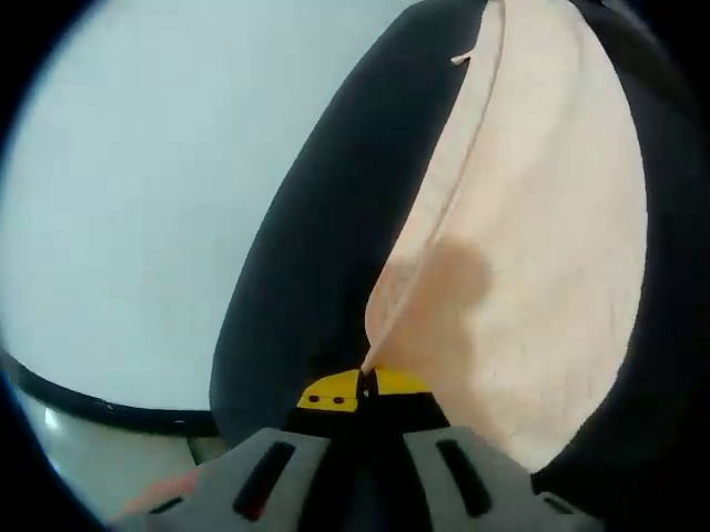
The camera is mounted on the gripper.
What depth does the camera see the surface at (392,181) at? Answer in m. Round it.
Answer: 0.21 metres
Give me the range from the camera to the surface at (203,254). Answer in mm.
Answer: 328 millimetres
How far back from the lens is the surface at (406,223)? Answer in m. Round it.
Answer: 0.19 metres
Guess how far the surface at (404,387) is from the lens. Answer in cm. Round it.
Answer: 9 centimetres
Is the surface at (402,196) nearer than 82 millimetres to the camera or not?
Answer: no
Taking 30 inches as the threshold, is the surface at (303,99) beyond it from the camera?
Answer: no
